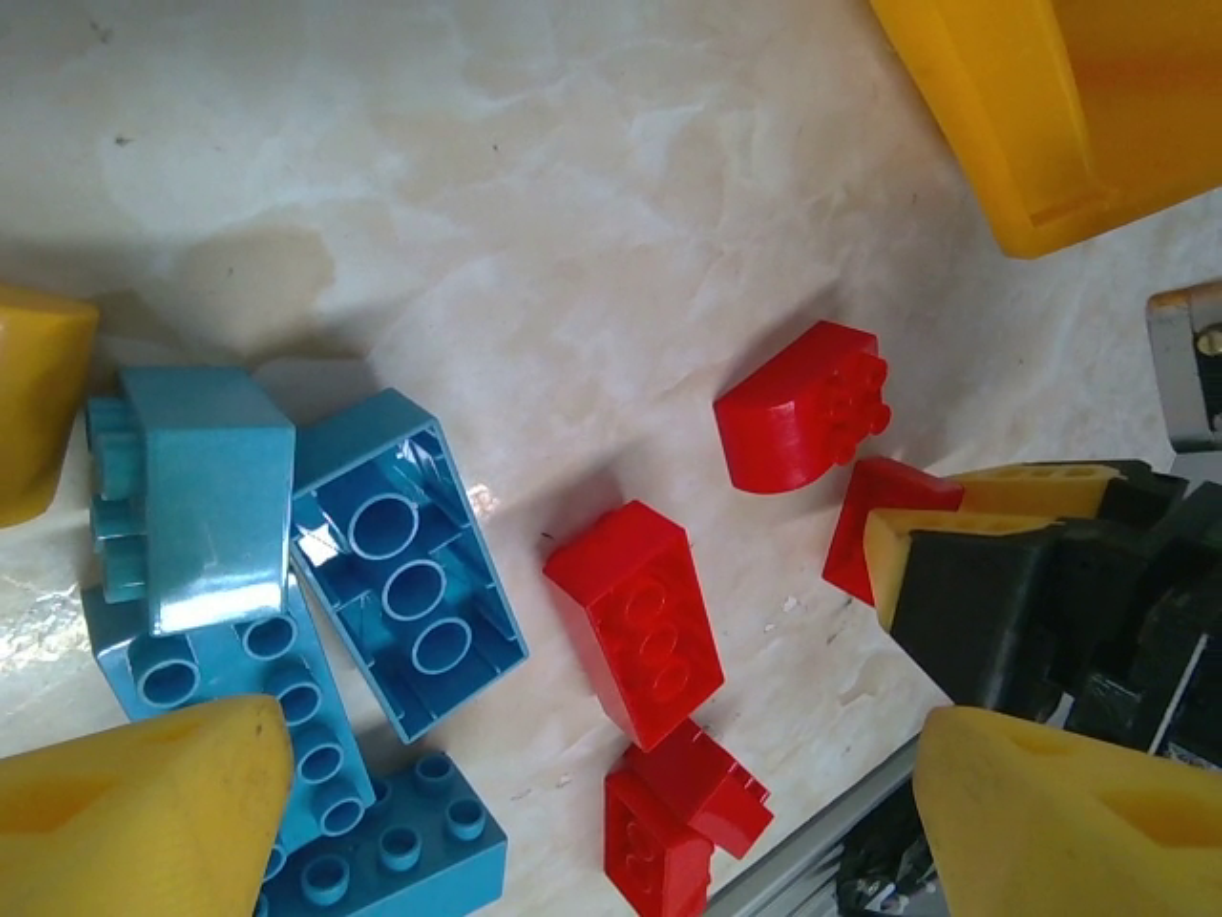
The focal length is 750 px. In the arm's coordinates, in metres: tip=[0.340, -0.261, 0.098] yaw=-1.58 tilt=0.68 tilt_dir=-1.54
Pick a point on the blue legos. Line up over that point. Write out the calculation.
Blue legos: pixel (382, 575)
Spot straight below the gripper: (398, 548)
Gap right in the picture ≈ -0.003 m
Gap up in the picture ≈ -0.005 m
Picture right, in the arm's axes = (cos(yaw), sin(yaw)) = (cos(-1.58), sin(-1.58)) = (-0.009, -1.000)
Picture up, in the arm's axes = (-sin(yaw), cos(yaw)) = (1.000, -0.009)
Move = gap right · picture right + gap up · picture up = -0.003 · (-0.009, -1.000) + (-0.005) · (1.000, -0.009) = (-0.005, 0.003) m
New position = tip + move = (0.340, -0.261) + (-0.005, 0.003) = (0.335, -0.258) m
Length of the move = √((-0.005)² + 0.003²) = 0.006 m
Already lined up (within 0.02 m)? 0.006 < 0.02, so yes
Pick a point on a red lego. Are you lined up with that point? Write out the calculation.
Red lego: pixel (640, 621)
Spot straight below the gripper: (398, 548)
Gap right in the picture ≈ 0.059 m
Gap up in the picture ≈ -0.042 m
Picture right, in the arm's axes = (cos(yaw), sin(yaw)) = (cos(-1.58), sin(-1.58)) = (-0.009, -1.000)
Picture up, in the arm's axes = (-sin(yaw), cos(yaw)) = (1.000, -0.009)
Move = gap right · picture right + gap up · picture up = 0.059 · (-0.009, -1.000) + (-0.042) · (1.000, -0.009) = (-0.043, -0.059) m
New position = tip + move = (0.340, -0.261) + (-0.043, -0.059) = (0.297, -0.320) m
Length of the move = √((-0.043)² + (-0.059)²) = 0.073 m
Lined up (within 0.02 m)? 0.073 ≥ 0.02, so no
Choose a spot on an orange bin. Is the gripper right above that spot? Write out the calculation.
Orange bin: pixel (1070, 117)
Spot straight below the gripper: (398, 548)
Gap right in the picture ≈ 0.170 m
Gap up in the picture ≈ 0.073 m
Picture right, in the arm's axes = (cos(yaw), sin(yaw)) = (cos(-1.58), sin(-1.58)) = (-0.009, -1.000)
Picture up, in the arm's axes = (-sin(yaw), cos(yaw)) = (1.000, -0.009)
Move = gap right · picture right + gap up · picture up = 0.170 · (-0.009, -1.000) + 0.073 · (1.000, -0.009) = (0.071, -0.171) m
New position = tip + move = (0.340, -0.261) + (0.071, -0.171) = (0.411, -0.432) m
Length of the move = √(0.071² + (-0.171)²) = 0.185 m
Lined up (within 0.02 m)? 0.185 ≥ 0.02, so no
